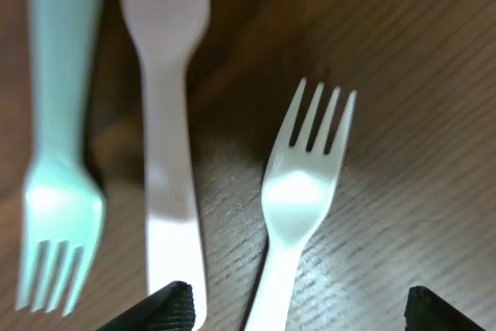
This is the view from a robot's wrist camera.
**Question:** Does the end effector need a leftward or rightward shift to align with the handle near (63,19)?
**Answer:** left

**Question:** How far vertically does the handle near (63,19) sit from the gripper's forward line, in the gripper's own frame, in centimeters? Just the number. Use signs: + is down.
**Answer:** -7.5

**Question:** Estimate how much forward motion is left before the fingertips draw even with the handle near (63,19). Report lengths in centimeters. Just the number.
**Answer:** 4.4

